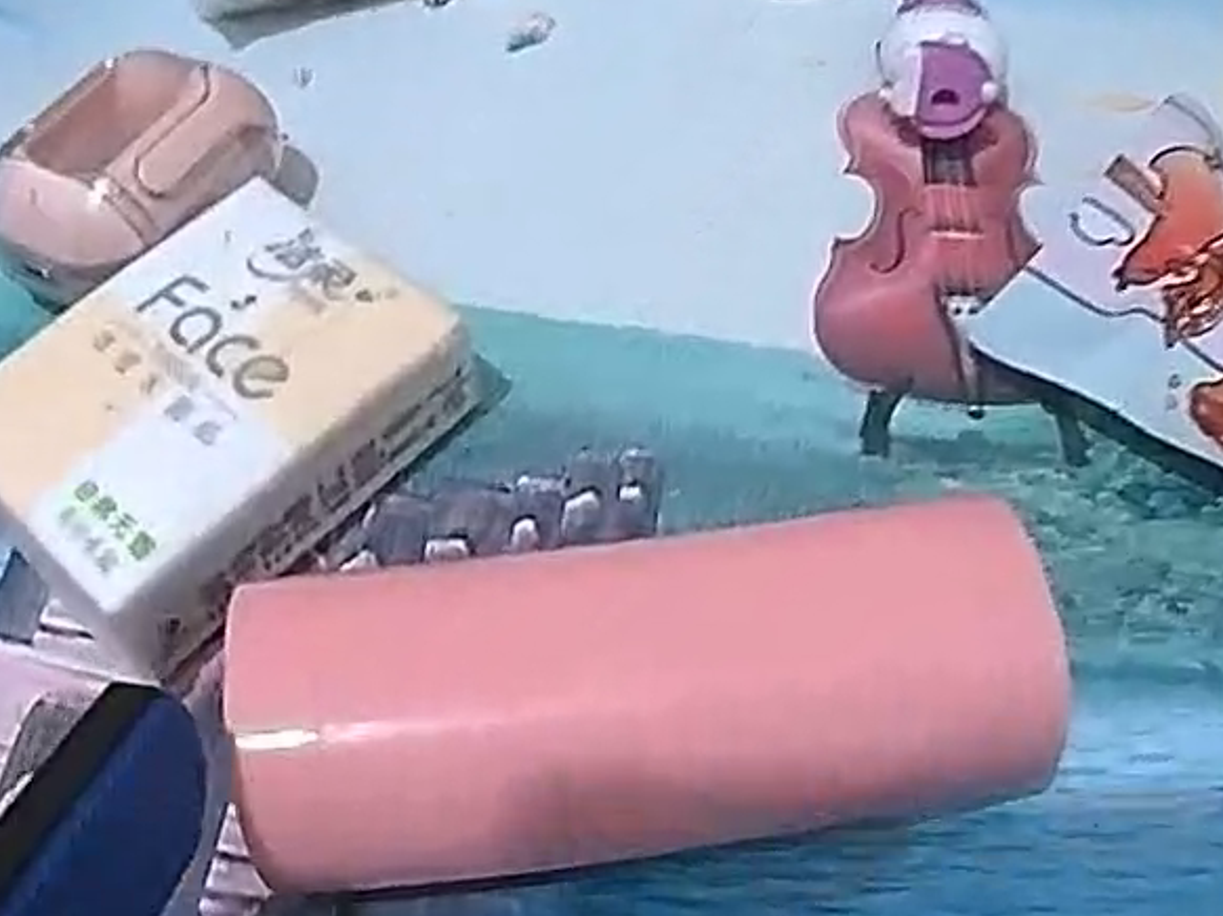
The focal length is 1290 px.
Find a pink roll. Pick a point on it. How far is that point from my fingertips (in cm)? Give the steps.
Where the fingertips would meet: pixel (754, 667), depth: about 12.9 cm
Pink roll: pixel (780, 677), depth: about 12.6 cm
Ahead = object depth - fingertip depth = 12.6 - 12.9 = -0.3 cm
Right of the fingertips: about 0.3 cm
Down from the fingertips: about 0.0 cm
Straight-line distance = sqrt(ahead^2 + right^2 + down^2) = sqrt((-0.3)^2 + 0.3^2 + 0.0^2) = 0.4 cm
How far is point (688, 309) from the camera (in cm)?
19.9
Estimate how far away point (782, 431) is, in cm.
18.4
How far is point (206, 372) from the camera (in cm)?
15.6
